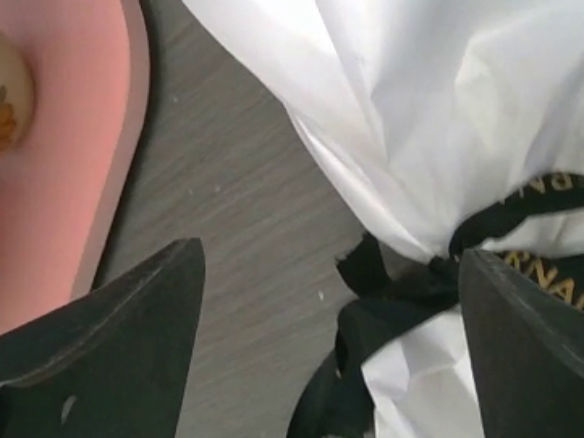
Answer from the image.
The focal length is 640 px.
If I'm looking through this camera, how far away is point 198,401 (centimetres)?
39.0 centimeters
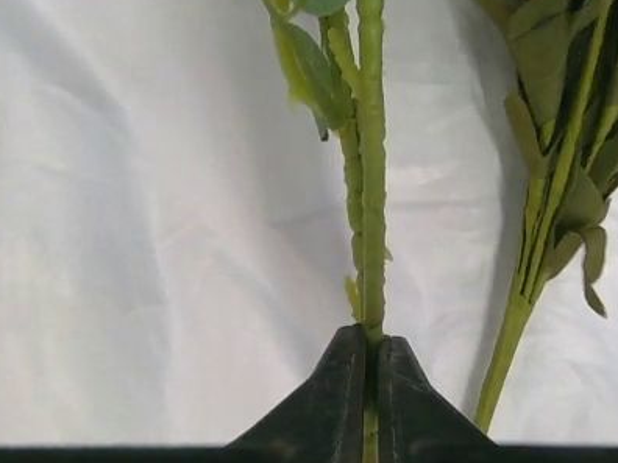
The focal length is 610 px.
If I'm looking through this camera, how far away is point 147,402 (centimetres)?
21.4 centimeters
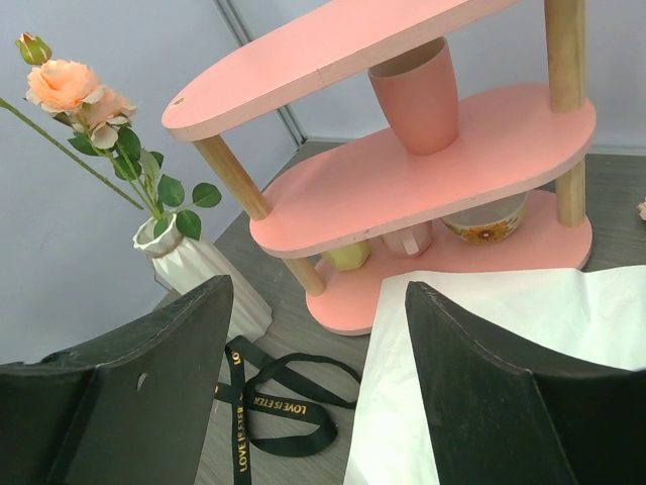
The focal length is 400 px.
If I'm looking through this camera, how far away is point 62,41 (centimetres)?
67.2 centimeters
